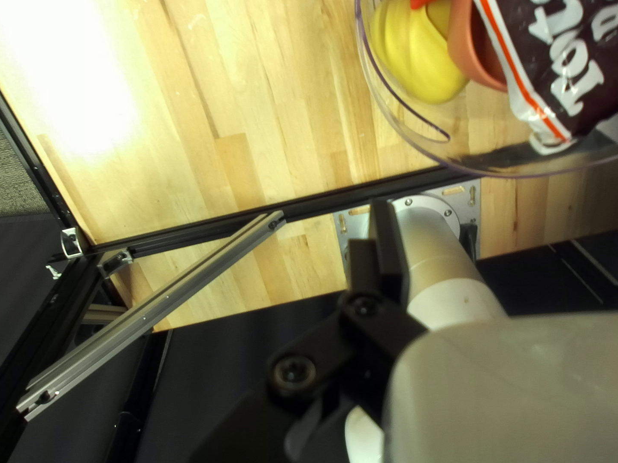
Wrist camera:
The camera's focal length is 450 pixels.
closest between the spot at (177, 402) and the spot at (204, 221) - the spot at (204, 221)
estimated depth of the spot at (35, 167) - 51 cm
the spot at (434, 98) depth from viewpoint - 35 cm
